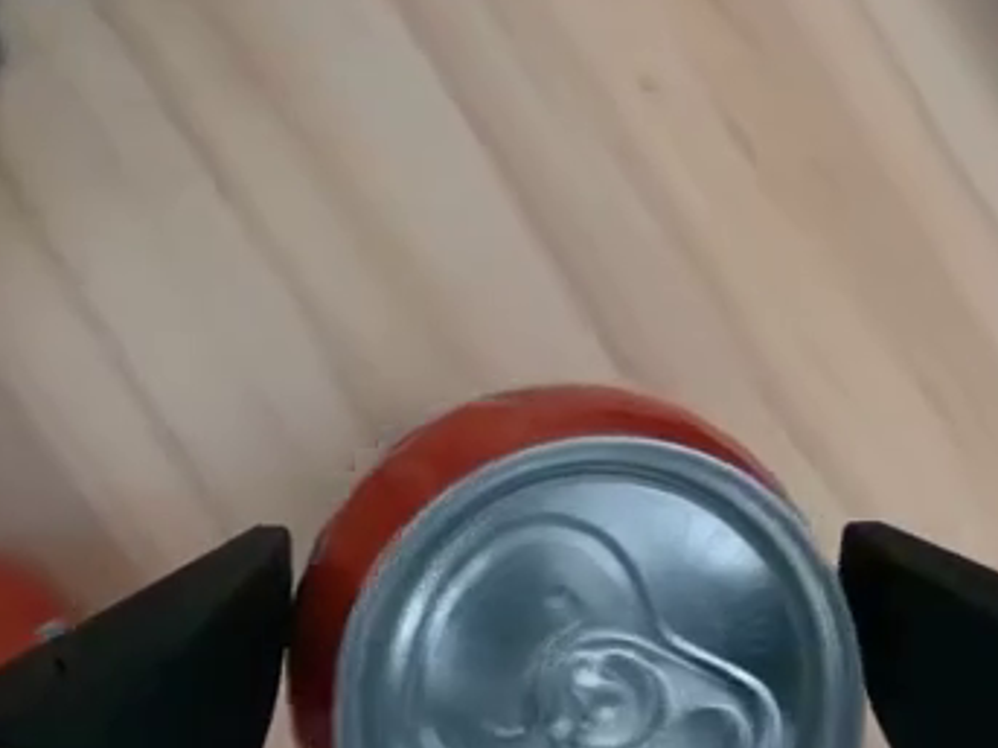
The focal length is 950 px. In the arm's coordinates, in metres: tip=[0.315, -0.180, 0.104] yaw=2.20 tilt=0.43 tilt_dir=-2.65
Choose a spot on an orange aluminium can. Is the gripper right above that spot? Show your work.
Orange aluminium can: pixel (574, 685)
Spot straight below the gripper: (580, 551)
Offset right in the image ≈ -0.003 m
Offset up in the image ≈ -0.011 m
Image right, in the arm's axes = (cos(yaw), sin(yaw)) = (cos(2.20), sin(2.20)) = (-0.589, 0.808)
Image up, in the arm's axes = (-sin(yaw), cos(yaw)) = (-0.808, -0.589)
Move = offset right * image right + offset up * image up = -0.003 * (-0.589, 0.808) + (-0.011) * (-0.808, -0.589) = (0.011, 0.004) m
New position = tip + move = (0.315, -0.180) + (0.011, 0.004) = (0.326, -0.176) m
Distance to move = sqrt(0.011^2 + 0.004^2) = 0.012 m
Lined up (within 0.02 m)? 0.012 < 0.02, so yes
